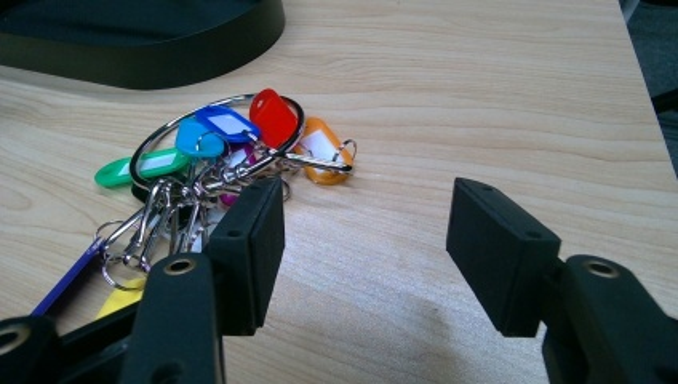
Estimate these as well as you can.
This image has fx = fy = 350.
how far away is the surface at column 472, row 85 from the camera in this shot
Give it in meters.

Somewhere near 0.200 m.

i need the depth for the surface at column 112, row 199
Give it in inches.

It's 6.5 in away.

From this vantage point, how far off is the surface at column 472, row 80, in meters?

Somewhere near 0.203 m.

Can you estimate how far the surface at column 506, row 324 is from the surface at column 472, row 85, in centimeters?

Around 16.0 cm.

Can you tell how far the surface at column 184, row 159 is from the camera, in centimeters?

16.8 cm.

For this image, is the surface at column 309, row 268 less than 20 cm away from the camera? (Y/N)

Y

